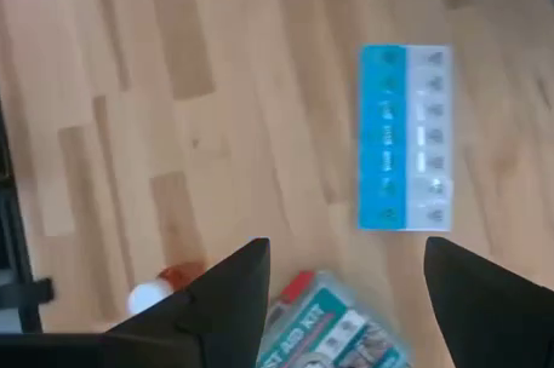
In this image, the depth of the light blue pill organiser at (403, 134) is roughly 0.39 meters.
Along the gripper's pointing direction, the teal-red-white box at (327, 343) lies ahead of the fingertips by 0.19 meters.
In the wrist view, the vertical jog that puts the tool tip in line with the teal-red-white box is 0.20 meters down.
To bring the tool in line with the light blue pill organiser, nudge it right.
